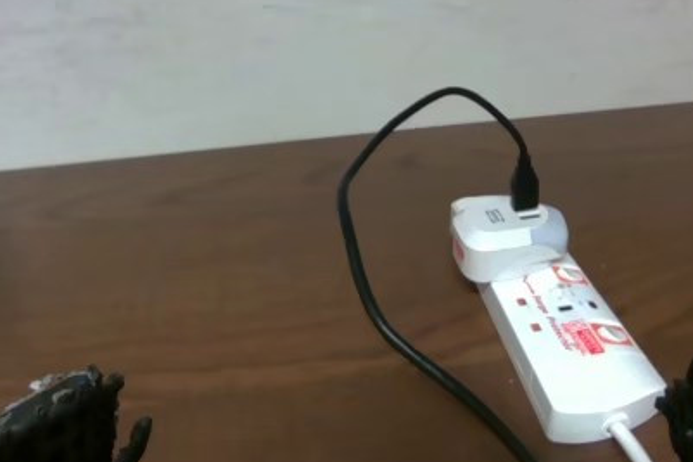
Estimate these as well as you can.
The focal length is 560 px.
Distance from the claw tips to the white adapter at pixel 591,383 is estimated at 21.8 cm.
